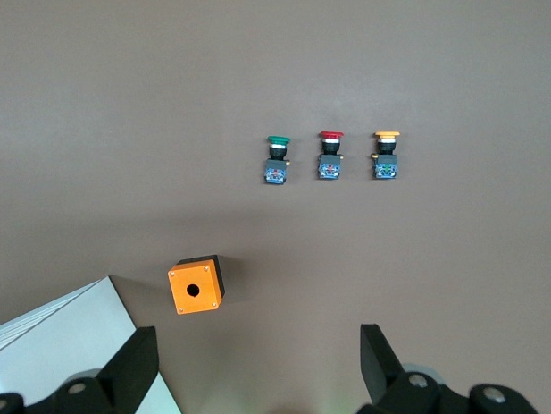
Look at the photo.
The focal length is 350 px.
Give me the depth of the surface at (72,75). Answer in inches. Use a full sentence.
Seen from the camera, the surface at (72,75) lies at a depth of 23.3 in.
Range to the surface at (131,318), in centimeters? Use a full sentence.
The surface at (131,318) has a depth from the camera of 65.8 cm.
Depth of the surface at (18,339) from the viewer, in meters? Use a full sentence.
The surface at (18,339) has a depth from the camera of 0.420 m.
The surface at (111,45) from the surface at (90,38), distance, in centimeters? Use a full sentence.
The actual distance between the surface at (111,45) and the surface at (90,38) is close to 3.6 cm.
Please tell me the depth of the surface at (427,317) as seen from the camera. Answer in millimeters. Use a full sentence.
The camera sees the surface at (427,317) at a depth of 629 mm.
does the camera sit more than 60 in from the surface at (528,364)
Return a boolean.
False
